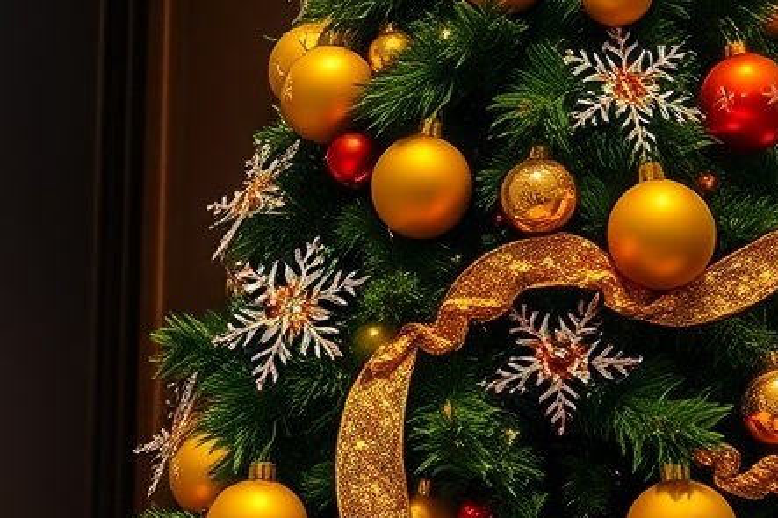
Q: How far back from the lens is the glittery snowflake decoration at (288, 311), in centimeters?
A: roughly 199 cm
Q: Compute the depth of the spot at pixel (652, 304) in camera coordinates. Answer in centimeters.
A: roughly 191 cm
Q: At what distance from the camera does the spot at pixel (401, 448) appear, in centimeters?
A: roughly 191 cm
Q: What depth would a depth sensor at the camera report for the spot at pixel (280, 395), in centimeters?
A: roughly 200 cm
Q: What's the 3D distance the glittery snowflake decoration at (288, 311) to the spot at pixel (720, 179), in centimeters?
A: roughly 35 cm
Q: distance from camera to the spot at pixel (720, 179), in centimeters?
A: roughly 203 cm
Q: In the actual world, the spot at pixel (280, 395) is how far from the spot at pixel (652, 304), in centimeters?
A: roughly 30 cm
